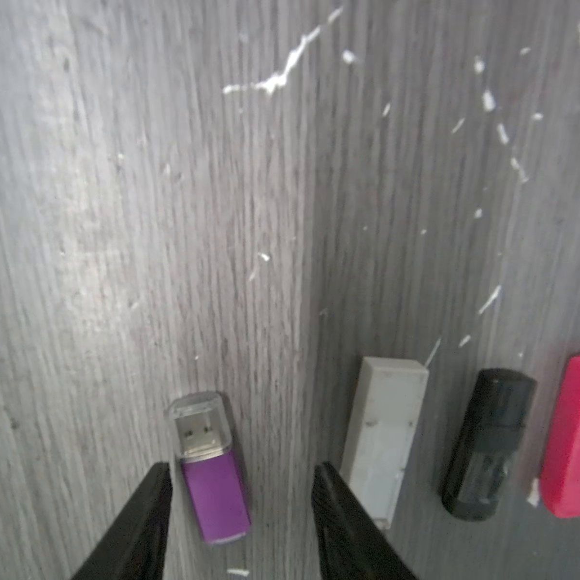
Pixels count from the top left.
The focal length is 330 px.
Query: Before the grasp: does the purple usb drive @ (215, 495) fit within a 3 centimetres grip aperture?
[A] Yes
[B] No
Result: [A]
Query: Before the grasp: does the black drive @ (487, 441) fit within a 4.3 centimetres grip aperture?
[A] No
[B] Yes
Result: [B]
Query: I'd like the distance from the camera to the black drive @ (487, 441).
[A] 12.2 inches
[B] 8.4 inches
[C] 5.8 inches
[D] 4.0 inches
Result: [D]
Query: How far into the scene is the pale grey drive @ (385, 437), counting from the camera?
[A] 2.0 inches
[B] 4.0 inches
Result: [B]
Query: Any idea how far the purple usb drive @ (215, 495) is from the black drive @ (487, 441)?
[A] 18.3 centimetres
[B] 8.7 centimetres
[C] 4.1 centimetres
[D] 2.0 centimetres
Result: [B]
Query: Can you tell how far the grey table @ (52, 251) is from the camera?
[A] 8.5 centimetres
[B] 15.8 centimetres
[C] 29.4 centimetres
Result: [A]
